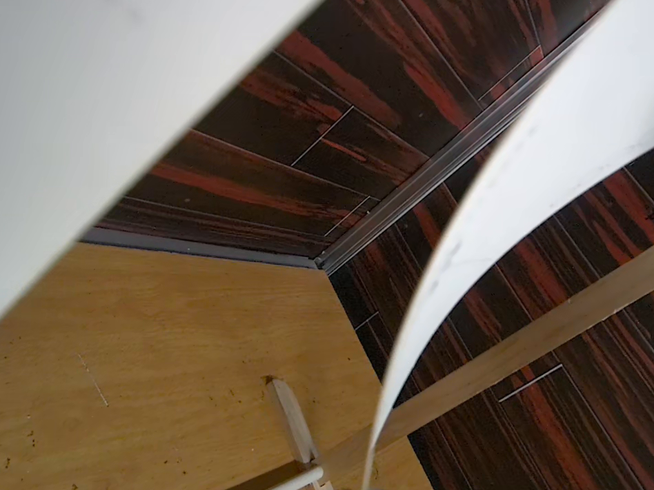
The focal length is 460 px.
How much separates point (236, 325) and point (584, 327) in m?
0.387

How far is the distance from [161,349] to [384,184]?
0.432 m

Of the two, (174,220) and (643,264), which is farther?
(174,220)

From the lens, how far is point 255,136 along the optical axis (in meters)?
0.516

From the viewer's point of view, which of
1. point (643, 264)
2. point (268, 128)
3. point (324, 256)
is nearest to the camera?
point (643, 264)

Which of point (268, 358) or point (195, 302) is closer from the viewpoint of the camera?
point (195, 302)

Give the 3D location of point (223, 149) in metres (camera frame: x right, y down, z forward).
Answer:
(-0.110, -0.096, 0.510)

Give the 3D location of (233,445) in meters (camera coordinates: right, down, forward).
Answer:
(-0.094, 0.192, 0.474)

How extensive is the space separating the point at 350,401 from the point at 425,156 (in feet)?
1.238

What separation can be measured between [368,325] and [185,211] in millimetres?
400

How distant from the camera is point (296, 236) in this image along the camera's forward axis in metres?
0.762

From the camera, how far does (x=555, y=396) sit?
2.154 ft

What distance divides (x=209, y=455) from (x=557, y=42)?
0.667 meters

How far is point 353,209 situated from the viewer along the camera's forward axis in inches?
30.79

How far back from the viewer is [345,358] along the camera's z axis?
723mm

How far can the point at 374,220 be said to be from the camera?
0.817 m

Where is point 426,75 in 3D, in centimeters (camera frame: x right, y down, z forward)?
(12.4, -19.4, 56.8)

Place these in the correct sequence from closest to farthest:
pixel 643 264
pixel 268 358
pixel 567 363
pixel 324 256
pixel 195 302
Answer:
pixel 643 264 → pixel 195 302 → pixel 268 358 → pixel 567 363 → pixel 324 256

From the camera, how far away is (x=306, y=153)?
1.910 feet

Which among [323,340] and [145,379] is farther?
[323,340]

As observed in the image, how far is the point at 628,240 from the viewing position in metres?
0.625

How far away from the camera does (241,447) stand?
0.480m

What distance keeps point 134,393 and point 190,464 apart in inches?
3.15
